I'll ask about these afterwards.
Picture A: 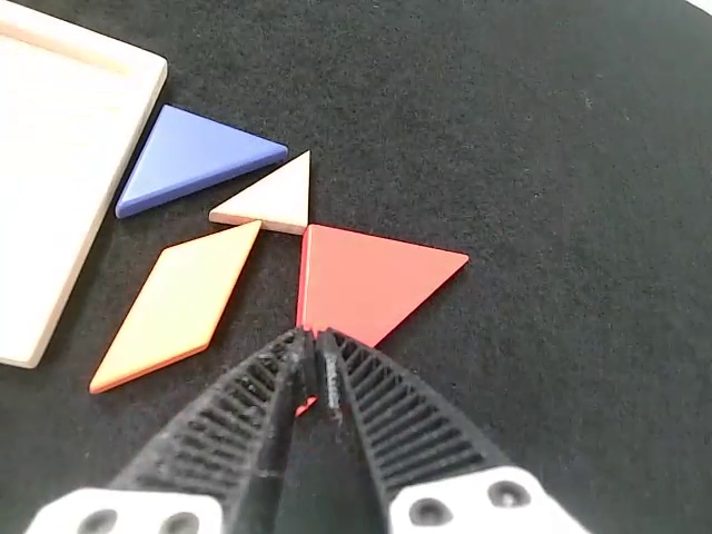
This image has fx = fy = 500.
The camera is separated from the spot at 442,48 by 0.250 m.
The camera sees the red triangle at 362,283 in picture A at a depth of 0.179 m.
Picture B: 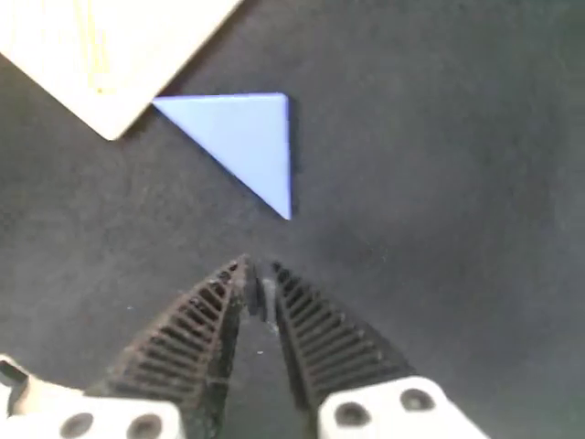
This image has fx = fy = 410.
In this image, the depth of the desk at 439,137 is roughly 0.174 m.
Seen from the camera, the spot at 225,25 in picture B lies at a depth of 0.148 m.
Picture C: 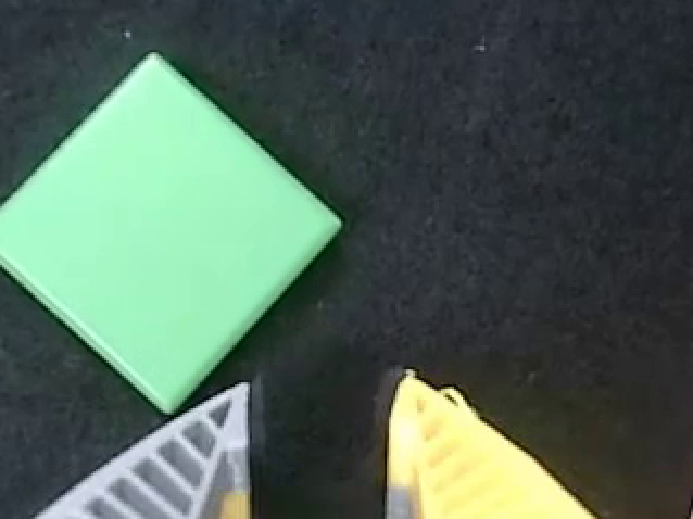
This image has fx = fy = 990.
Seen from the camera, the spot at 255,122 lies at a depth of 0.142 m.
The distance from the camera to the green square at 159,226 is 0.130 m.
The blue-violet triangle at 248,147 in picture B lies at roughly 0.157 m from the camera.
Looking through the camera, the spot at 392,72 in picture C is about 0.146 m away.
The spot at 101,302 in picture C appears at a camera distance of 0.128 m.
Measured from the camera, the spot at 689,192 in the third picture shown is 0.152 m away.
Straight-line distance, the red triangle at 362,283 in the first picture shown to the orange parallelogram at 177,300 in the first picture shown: 0.062 m.
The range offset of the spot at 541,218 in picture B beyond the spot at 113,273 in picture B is 0.026 m.
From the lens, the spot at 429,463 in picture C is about 0.117 m away.
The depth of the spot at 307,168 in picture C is 0.143 m.
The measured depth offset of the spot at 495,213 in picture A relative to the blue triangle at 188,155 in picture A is 0.045 m.
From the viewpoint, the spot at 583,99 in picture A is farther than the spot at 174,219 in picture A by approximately 0.099 m.
